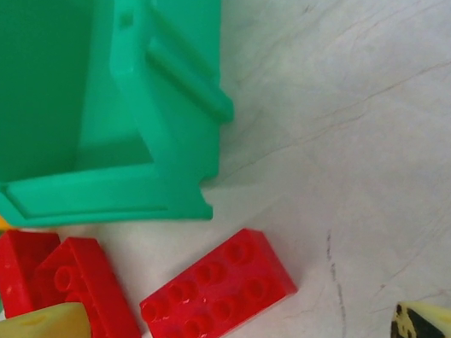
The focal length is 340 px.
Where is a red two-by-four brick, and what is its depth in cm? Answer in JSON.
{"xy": [219, 297], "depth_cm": 13.8}
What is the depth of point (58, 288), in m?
0.175
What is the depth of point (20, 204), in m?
0.168
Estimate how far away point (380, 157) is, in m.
0.138
